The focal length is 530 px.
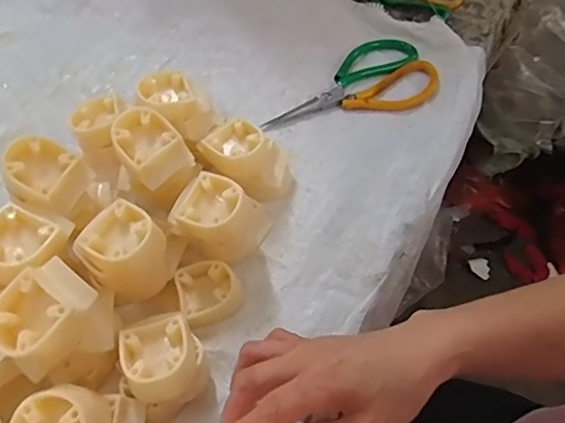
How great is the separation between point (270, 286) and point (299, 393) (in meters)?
0.15

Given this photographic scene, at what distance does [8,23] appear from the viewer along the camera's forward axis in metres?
0.66

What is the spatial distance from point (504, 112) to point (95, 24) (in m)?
0.83

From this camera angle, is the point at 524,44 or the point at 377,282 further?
the point at 524,44

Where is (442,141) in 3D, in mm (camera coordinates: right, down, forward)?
(157, -68, 521)

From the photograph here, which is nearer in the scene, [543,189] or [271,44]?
[271,44]

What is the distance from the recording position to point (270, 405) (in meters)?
0.29

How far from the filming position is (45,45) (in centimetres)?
64.6

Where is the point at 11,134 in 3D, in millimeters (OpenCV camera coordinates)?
(-287, -82, 564)

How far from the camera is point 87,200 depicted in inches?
17.39

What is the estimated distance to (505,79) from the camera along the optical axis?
1079 millimetres

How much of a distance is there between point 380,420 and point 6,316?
23.8cm

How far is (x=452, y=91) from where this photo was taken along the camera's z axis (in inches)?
21.86

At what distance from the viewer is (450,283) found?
4.083ft

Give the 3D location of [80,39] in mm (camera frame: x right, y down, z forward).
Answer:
(-249, -212, 655)

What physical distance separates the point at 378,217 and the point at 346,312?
0.09 meters

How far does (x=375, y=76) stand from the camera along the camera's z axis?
573 millimetres

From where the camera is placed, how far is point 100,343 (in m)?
0.37

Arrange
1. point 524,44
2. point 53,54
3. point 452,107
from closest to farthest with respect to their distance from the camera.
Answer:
point 452,107 < point 53,54 < point 524,44

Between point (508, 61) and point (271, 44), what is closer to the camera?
point (271, 44)

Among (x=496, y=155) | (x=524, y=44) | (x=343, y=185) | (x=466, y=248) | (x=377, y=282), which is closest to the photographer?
(x=377, y=282)

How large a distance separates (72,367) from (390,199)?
29.6 cm

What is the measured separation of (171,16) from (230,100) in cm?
16.4
